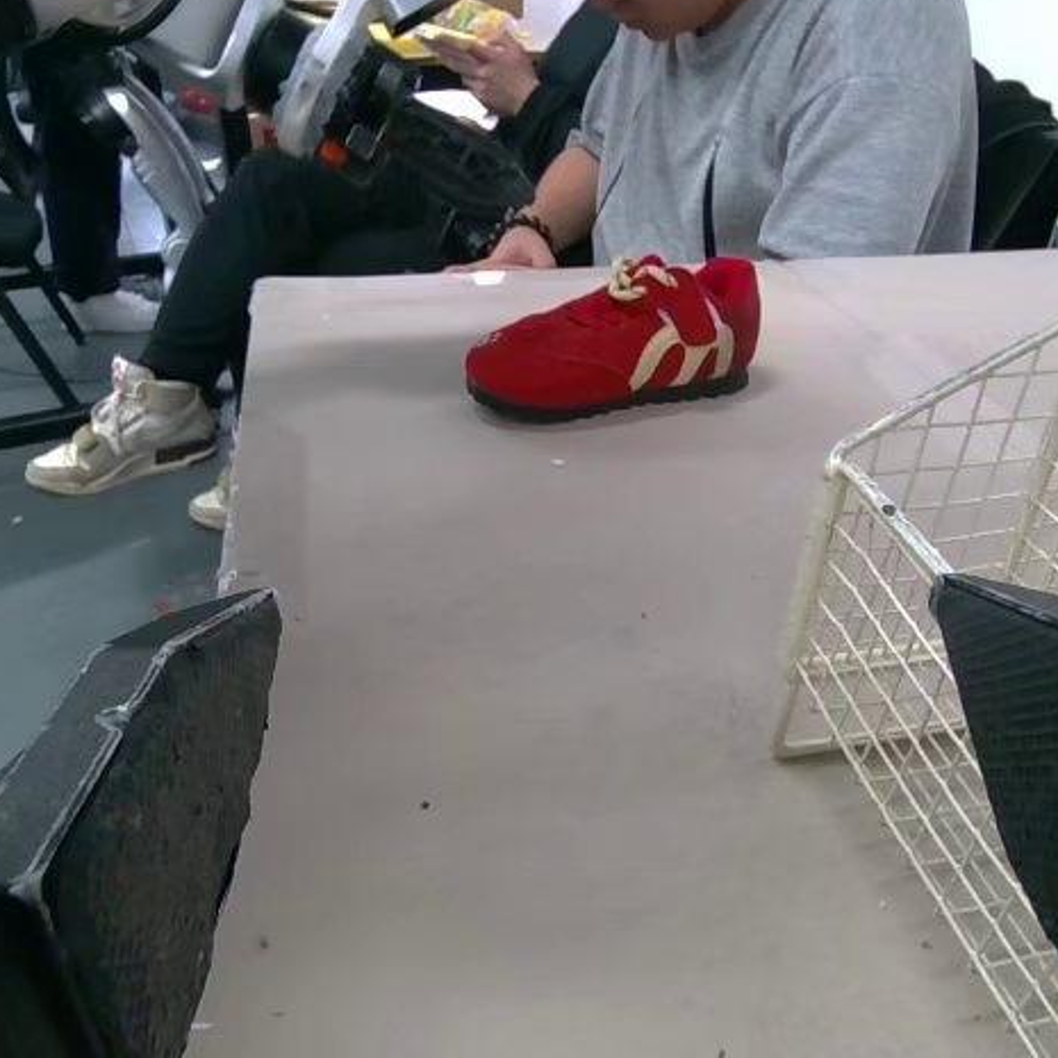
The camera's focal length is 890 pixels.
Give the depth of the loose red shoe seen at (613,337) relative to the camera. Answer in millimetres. 433
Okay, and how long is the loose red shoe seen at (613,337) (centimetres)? 15.5
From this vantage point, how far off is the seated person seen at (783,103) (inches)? 31.5
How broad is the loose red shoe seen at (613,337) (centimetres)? 6.6
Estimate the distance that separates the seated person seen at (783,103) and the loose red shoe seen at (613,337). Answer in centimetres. 50.1
